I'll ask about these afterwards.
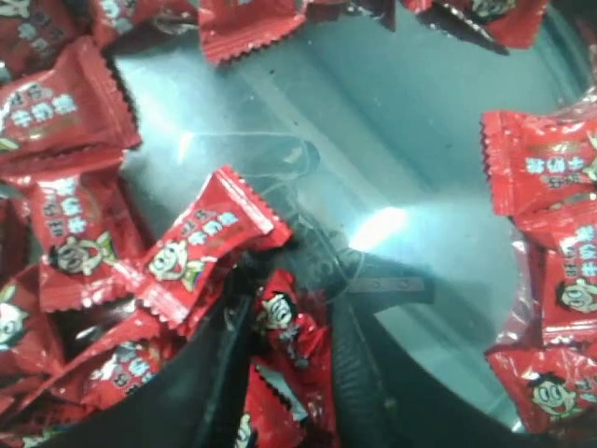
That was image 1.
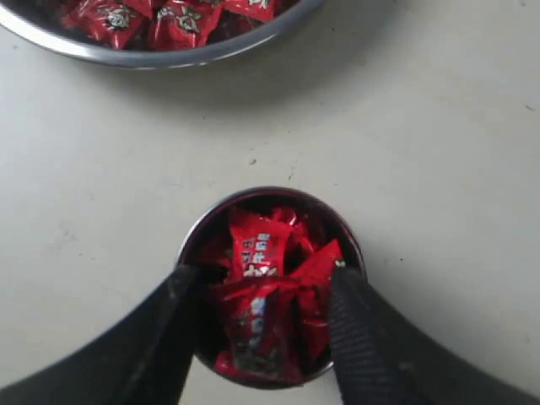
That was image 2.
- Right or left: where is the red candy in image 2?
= left
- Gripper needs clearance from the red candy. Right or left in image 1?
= left
